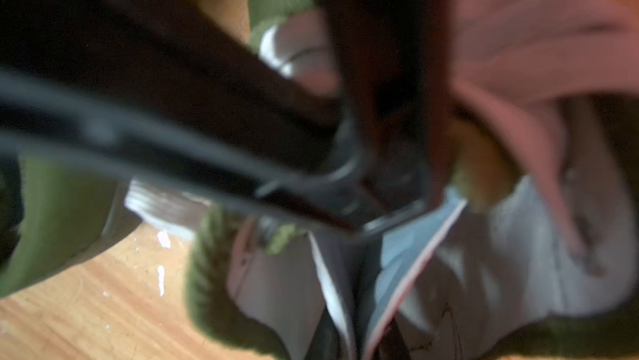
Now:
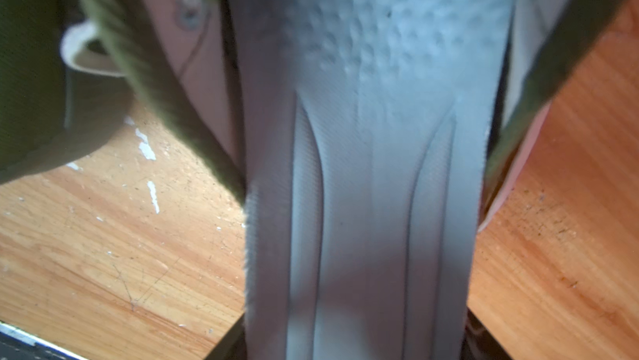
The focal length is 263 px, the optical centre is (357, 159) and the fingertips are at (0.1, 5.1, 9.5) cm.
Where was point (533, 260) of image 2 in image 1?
out of view
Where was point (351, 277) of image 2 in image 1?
out of view
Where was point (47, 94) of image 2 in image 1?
[95, 214]
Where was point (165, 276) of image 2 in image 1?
[156, 356]
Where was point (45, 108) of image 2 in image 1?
[90, 225]
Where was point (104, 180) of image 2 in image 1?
[119, 260]
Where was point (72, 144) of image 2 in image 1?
[103, 245]
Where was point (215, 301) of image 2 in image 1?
out of view
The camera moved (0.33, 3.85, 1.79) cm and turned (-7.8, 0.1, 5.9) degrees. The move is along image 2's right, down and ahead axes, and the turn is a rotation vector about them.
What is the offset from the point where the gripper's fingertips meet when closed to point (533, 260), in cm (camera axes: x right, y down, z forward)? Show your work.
Match in image 1: out of view, so can't triangulate
Estimated depth ≈ 16.9 cm
Right of the camera ≈ 11.3 cm
Down from the camera ≈ 6.1 cm
Offset = (right, down, depth) - fingertips = (11.3, 6.1, 16.9) - (0.1, 5.1, 9.5) = (11.2, 1.0, 7.4) cm
Between the fingers? no
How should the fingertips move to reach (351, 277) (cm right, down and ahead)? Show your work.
Match in image 1: out of view, so can't triangulate
Estimated depth ≈ 6.7 cm
Right of the camera ≈ -0.1 cm
Down from the camera ≈ 2.8 cm
Offset = (right, down, depth) - fingertips = (-0.1, 2.8, 6.7) - (0.1, 5.1, 9.5) = (-0.2, -2.3, -2.8) cm
Between the fingers? no
